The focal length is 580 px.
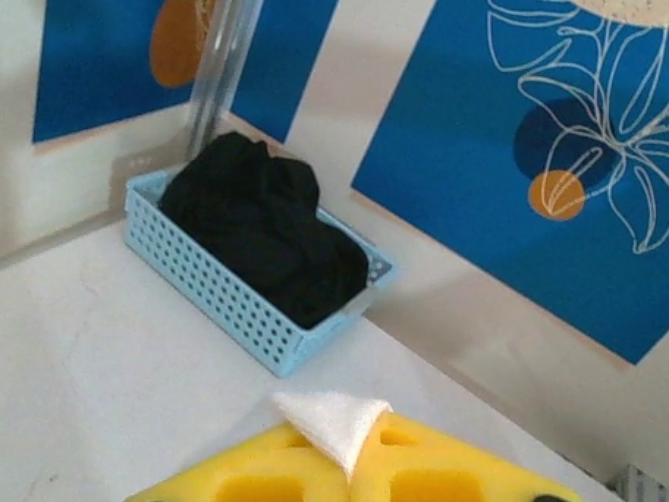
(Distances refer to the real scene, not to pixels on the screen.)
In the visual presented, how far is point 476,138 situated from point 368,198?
0.539 ft

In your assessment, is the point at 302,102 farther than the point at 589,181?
Yes

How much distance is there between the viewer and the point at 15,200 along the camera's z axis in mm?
605

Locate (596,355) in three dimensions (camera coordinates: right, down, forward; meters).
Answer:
(0.317, 0.127, 0.697)

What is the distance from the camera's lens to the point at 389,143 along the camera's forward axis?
71.8 centimetres

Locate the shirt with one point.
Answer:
(335,420)

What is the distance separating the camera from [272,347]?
61.9 cm

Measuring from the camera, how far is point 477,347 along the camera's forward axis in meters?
0.766

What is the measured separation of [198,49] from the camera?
0.728 m

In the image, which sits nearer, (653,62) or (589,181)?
(653,62)

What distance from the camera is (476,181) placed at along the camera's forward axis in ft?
2.245

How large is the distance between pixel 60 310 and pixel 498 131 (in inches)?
20.13

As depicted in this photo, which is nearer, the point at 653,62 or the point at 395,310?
the point at 653,62

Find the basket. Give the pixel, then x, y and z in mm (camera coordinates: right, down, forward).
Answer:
[216, 276], at (-127, 27, 627)

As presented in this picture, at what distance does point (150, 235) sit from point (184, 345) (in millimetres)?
137

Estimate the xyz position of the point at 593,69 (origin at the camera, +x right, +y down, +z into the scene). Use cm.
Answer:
(26.8, -18.8, 58.3)

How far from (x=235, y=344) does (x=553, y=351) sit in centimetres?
39.1

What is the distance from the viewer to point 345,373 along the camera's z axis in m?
0.678

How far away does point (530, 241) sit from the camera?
0.681 meters
